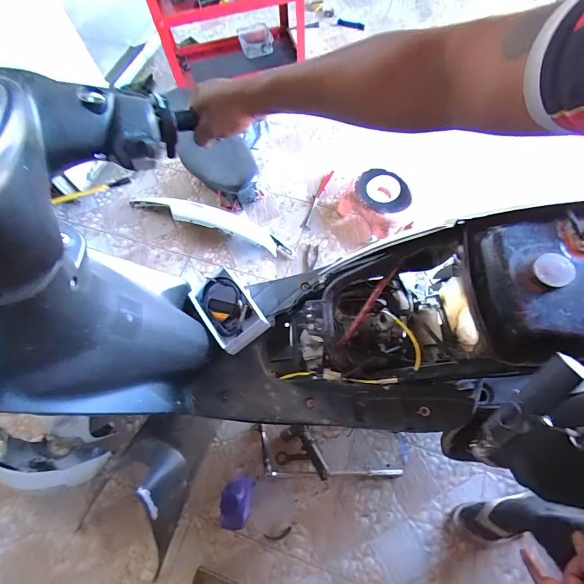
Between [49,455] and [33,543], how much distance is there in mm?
244

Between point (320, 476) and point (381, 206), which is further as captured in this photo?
point (381, 206)

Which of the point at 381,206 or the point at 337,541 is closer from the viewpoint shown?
the point at 337,541

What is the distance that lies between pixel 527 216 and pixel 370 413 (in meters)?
0.501

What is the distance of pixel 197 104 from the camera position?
448 millimetres

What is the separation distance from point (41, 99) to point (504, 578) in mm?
1458

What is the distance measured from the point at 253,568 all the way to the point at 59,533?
610 mm

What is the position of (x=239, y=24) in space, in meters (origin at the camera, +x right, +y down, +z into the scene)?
(-0.324, -1.646, 2.071)

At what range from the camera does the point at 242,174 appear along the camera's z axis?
1.548 meters

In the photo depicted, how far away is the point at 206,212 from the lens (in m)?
1.373

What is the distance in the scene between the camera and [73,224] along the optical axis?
1486 millimetres

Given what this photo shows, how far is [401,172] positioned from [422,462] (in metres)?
1.213

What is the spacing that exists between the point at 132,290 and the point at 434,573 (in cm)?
113.6

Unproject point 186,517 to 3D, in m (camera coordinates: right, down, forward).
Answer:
(-0.328, 0.697, 1.041)

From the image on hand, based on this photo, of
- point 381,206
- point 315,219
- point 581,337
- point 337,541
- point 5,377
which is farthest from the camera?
point 315,219

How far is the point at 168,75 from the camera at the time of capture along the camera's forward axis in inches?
76.87

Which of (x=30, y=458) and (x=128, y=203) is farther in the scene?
(x=128, y=203)

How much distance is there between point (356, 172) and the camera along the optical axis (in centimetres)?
155.3

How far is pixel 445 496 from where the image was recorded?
1.040 m

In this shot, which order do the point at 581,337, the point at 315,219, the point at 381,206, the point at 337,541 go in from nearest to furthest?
the point at 581,337 < the point at 337,541 < the point at 381,206 < the point at 315,219

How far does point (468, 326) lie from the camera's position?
73.2 cm

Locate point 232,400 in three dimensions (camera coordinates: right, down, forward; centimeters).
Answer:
(-16.5, 29.9, 93.0)

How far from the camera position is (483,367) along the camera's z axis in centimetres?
56.0
